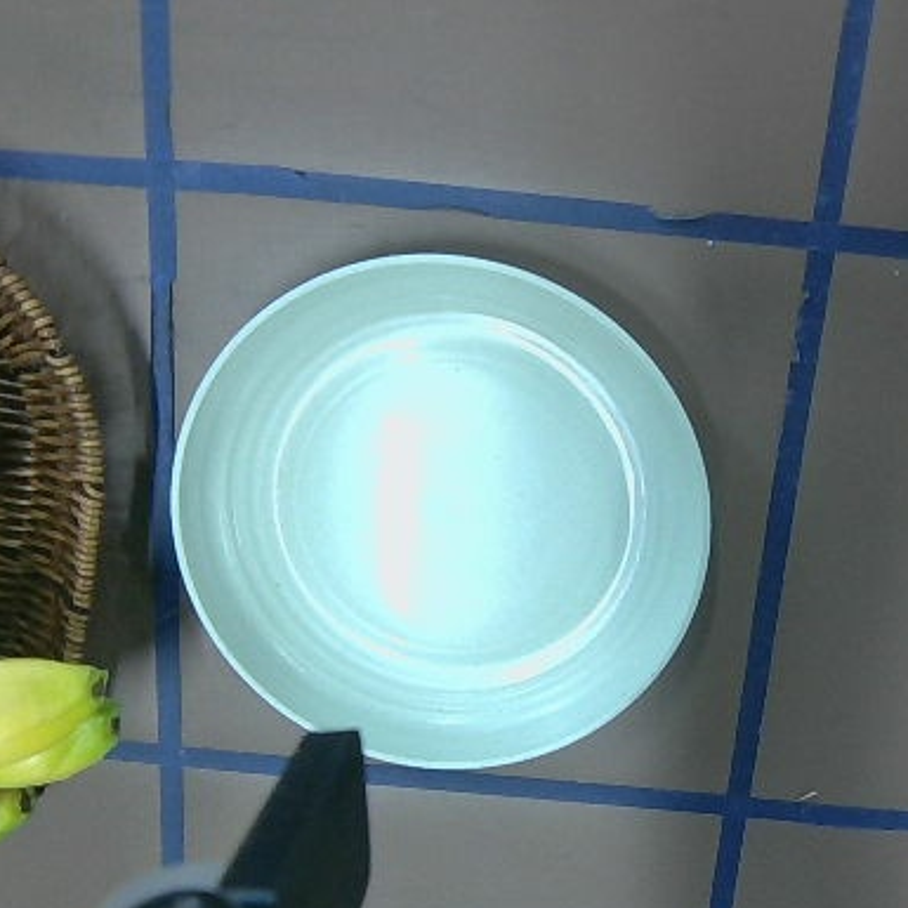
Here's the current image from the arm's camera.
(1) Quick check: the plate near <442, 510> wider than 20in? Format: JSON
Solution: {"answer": false}
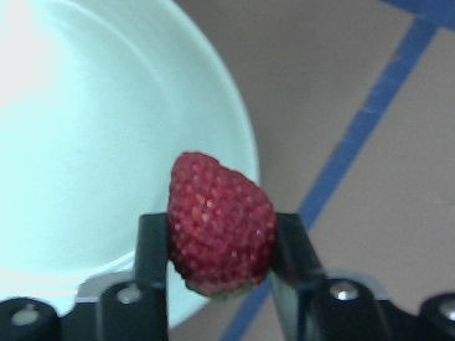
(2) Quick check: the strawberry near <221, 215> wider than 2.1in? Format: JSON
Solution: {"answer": false}
